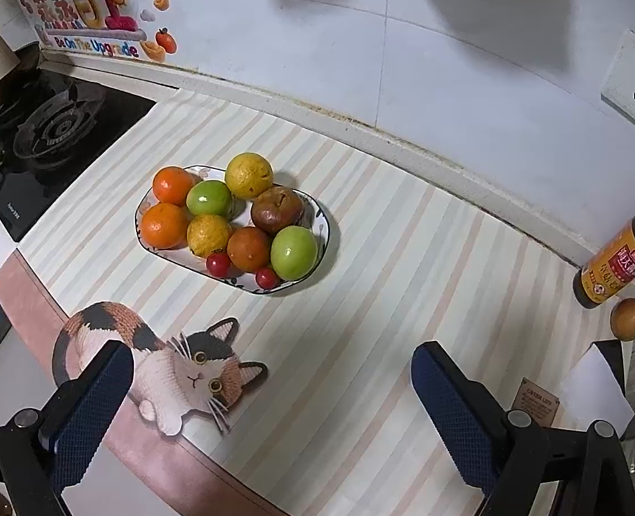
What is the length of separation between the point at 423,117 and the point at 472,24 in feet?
0.527

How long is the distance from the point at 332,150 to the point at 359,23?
0.214 metres

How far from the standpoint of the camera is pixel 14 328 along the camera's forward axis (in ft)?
1.269

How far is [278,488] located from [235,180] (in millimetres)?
367

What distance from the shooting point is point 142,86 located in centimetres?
65.1

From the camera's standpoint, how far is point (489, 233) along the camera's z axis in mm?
466

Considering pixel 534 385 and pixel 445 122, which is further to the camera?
pixel 445 122

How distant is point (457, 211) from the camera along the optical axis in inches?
19.00

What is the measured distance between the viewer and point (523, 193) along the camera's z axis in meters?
0.432

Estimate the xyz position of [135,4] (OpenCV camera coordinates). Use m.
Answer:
(-0.337, -0.497, 0.481)

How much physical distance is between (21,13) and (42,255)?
3.336ft

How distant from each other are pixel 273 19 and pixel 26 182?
576 millimetres

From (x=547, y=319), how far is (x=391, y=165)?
1.071 ft

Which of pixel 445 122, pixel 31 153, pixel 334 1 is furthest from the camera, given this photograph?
pixel 31 153

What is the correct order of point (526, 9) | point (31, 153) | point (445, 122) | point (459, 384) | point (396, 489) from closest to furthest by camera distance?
point (459, 384) < point (526, 9) < point (396, 489) < point (445, 122) < point (31, 153)

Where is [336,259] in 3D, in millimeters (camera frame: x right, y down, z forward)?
(24, 2, 447)

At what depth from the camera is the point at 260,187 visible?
0.426 m

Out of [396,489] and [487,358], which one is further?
[487,358]

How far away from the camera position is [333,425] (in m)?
0.353

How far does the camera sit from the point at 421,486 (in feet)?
1.042

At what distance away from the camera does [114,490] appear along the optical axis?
877 millimetres

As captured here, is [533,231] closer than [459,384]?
No

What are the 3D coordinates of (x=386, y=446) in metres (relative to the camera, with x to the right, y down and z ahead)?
(0.081, 0.205, 0.341)
